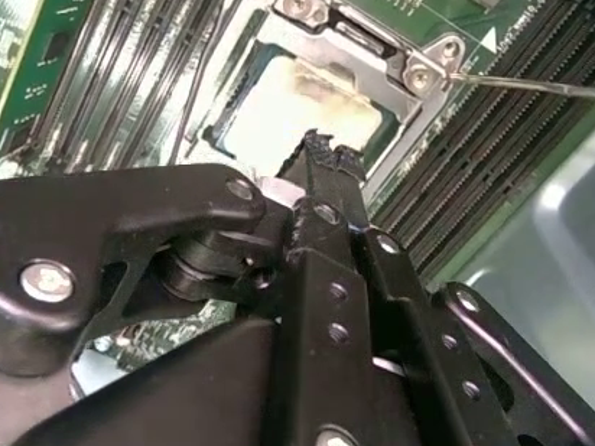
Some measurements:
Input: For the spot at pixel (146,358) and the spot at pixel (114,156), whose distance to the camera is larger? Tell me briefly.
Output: the spot at pixel (146,358)
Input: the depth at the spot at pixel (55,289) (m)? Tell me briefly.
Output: The camera is 0.068 m from the spot at pixel (55,289).
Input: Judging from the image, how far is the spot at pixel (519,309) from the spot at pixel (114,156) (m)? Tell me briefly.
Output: It comes to 0.152 m.
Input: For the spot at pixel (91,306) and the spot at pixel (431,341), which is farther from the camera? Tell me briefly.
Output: That's the spot at pixel (431,341).
